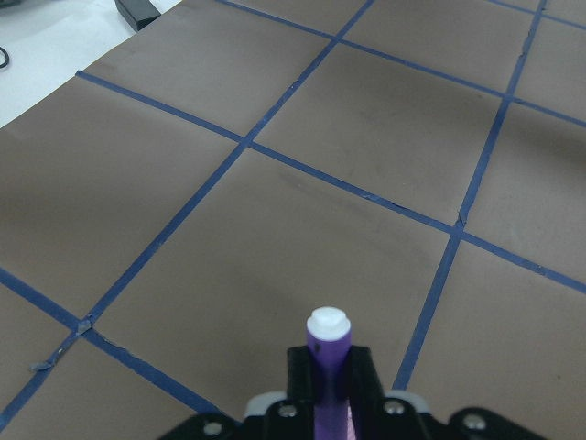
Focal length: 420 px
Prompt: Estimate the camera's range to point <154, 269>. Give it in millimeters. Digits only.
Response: 369

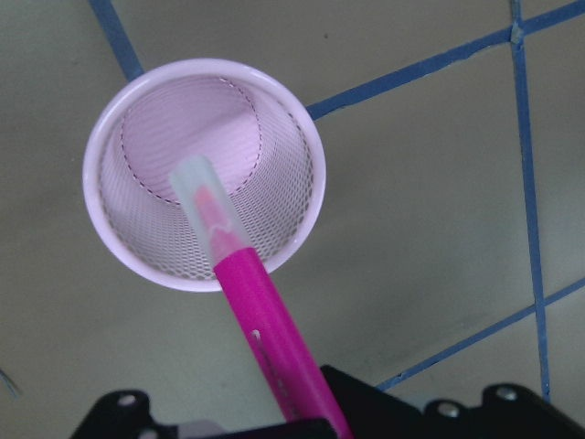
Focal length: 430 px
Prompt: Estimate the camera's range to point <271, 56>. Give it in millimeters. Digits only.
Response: 243

